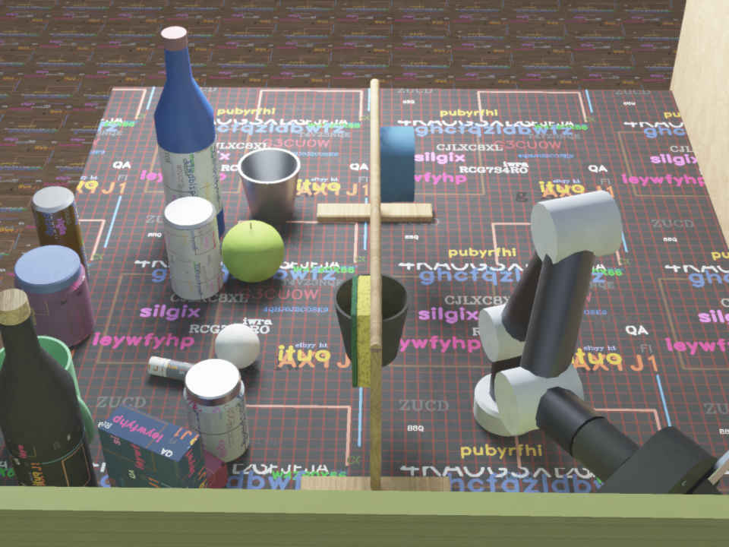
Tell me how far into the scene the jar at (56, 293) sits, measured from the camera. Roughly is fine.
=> ~4 ft
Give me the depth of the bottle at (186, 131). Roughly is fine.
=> ~5 ft
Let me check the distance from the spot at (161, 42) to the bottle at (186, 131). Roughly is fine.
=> ~7 ft
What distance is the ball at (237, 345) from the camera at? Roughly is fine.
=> ~4 ft
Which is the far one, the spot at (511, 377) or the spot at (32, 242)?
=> The spot at (32, 242)
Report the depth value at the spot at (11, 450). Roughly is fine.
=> ~4 ft
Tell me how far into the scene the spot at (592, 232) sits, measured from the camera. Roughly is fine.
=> ~3 ft
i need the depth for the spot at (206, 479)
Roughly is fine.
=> ~4 ft
